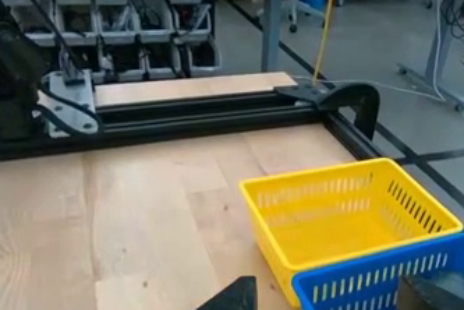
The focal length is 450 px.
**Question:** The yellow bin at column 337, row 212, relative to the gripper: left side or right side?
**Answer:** right

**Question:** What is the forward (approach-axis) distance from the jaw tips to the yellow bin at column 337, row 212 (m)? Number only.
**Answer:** 0.309

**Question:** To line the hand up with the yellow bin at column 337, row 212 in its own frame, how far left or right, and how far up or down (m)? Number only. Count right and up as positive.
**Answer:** 0.042, -0.093

